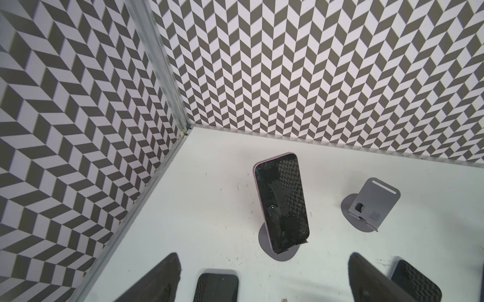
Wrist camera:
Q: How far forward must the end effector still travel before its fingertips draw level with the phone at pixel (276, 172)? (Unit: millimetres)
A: 165 millimetres or so.
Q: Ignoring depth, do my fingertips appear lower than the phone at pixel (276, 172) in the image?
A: Yes.
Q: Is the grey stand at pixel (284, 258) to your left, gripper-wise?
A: No
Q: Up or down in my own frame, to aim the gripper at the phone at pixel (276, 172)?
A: The gripper should go down.
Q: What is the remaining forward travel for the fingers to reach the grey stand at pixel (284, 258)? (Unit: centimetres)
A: 14.9 centimetres from the fingertips.
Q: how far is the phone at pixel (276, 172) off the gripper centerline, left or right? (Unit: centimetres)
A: My estimate is 3.3 centimetres right.
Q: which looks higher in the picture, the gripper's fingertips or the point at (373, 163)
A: In the picture, the point at (373, 163) appears higher than the gripper's fingertips.
